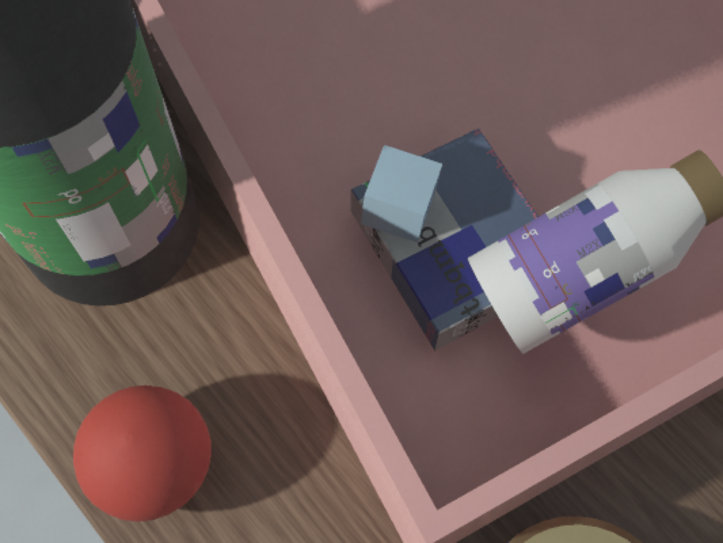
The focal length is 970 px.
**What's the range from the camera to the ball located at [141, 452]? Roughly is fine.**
Approximately 15 in.

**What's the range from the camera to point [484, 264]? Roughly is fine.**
Approximately 16 in.

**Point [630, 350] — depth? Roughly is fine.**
Approximately 18 in.

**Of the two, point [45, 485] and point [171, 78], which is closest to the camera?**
Point [171, 78].

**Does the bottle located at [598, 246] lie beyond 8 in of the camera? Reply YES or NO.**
YES.

